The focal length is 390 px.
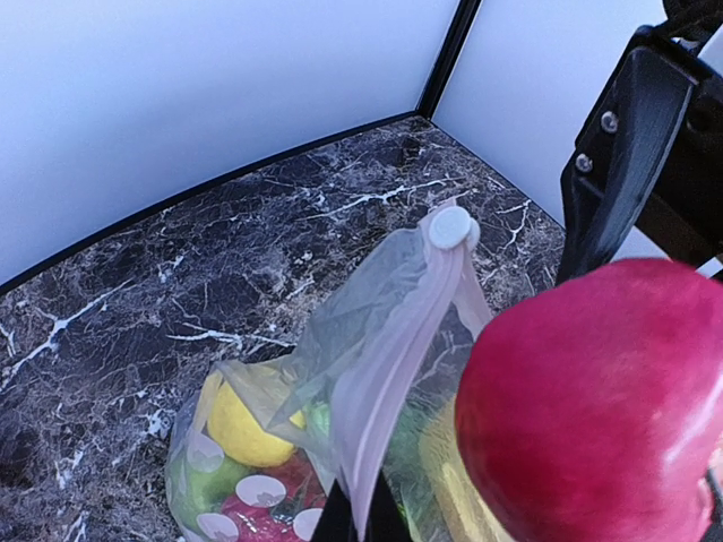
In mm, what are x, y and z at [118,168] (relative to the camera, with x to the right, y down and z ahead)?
(-297, -126, 399)

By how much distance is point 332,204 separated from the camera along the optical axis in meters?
0.54

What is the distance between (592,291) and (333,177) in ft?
1.77

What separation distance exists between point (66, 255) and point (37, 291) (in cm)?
5.9

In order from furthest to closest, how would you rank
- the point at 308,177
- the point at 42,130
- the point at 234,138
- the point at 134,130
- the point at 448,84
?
the point at 448,84 → the point at 308,177 → the point at 234,138 → the point at 134,130 → the point at 42,130

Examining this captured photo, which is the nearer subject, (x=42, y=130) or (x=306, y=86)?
(x=42, y=130)

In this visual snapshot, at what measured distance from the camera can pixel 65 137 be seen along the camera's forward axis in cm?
31.6

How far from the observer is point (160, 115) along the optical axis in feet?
1.30

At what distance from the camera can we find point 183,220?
0.46 metres

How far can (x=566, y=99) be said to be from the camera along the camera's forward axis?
611 mm

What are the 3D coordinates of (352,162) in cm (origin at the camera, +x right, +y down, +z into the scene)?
(-1.4, -17.7, 61.6)

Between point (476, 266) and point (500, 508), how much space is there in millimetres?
502

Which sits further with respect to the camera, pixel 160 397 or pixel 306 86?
pixel 306 86

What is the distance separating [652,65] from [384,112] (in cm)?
71.3

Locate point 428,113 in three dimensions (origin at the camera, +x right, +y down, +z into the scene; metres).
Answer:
(0.152, -0.354, 0.821)

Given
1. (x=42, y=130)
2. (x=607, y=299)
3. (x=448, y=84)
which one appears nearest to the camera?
(x=607, y=299)

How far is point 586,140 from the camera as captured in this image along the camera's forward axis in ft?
0.38

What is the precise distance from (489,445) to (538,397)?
0.53 inches

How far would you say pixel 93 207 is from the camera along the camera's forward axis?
40.4 centimetres

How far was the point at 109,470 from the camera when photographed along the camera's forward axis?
27.0cm

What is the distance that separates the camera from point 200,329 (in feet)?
1.25

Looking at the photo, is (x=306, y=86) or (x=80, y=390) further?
(x=306, y=86)

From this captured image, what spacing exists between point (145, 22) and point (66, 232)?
0.896ft
